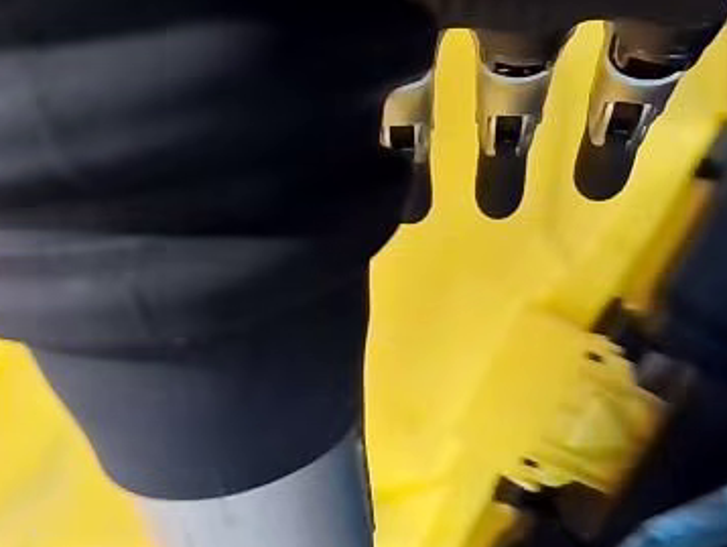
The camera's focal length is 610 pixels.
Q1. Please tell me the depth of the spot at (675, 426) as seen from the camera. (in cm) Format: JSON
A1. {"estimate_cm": 17.3}

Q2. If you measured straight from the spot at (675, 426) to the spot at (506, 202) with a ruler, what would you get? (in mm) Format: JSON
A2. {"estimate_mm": 84}

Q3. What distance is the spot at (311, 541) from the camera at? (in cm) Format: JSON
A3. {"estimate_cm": 6.2}

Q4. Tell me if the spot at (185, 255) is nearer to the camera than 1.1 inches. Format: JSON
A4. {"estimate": false}

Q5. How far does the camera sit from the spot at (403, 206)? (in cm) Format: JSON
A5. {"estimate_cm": 5.7}

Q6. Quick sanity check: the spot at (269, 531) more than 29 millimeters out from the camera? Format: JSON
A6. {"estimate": true}

